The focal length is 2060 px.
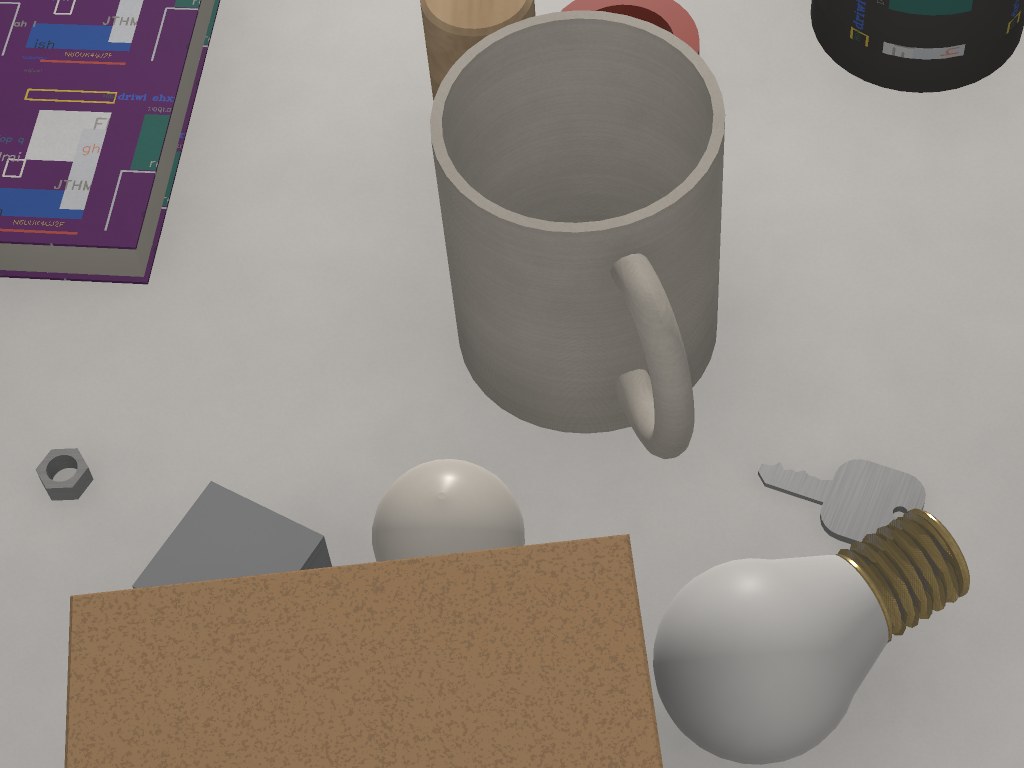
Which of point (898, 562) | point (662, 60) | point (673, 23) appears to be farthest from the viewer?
point (673, 23)

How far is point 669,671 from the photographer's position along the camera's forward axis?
493mm

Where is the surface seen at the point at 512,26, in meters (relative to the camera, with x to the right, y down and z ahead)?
(0.000, -0.094, 0.542)

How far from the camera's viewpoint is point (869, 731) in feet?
1.71

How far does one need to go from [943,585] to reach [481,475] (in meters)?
0.12

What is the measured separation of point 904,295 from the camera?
0.60m

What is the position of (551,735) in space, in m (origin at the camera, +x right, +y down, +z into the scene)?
(0.008, 0.073, 0.430)

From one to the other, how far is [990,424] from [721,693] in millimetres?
135

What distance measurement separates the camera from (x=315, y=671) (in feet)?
1.45

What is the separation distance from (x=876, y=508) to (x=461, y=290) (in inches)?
4.95

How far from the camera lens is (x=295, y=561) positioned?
517 mm

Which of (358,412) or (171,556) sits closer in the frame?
(171,556)

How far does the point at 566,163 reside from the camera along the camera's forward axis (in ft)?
1.94

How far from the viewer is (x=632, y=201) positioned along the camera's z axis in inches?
23.60

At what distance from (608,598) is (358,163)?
231 millimetres

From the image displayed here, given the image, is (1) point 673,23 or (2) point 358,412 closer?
(2) point 358,412

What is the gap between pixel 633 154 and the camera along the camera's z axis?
0.58 m
